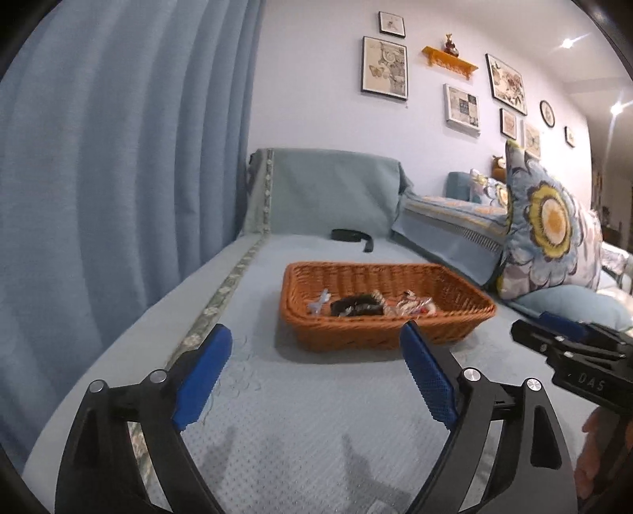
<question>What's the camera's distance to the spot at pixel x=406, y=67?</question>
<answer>Close to 112.0 cm.</answer>
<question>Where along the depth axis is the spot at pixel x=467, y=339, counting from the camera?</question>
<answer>The spot at pixel x=467, y=339 sits about 30.1 cm away.</answer>
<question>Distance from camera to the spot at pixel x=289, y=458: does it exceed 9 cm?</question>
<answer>yes</answer>
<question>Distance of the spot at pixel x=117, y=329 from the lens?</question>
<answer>Close to 34.6 cm.</answer>
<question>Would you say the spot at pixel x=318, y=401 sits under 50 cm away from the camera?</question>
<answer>yes</answer>
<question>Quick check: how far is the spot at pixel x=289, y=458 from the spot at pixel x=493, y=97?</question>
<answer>Roughly 227.4 cm in a straight line.</answer>
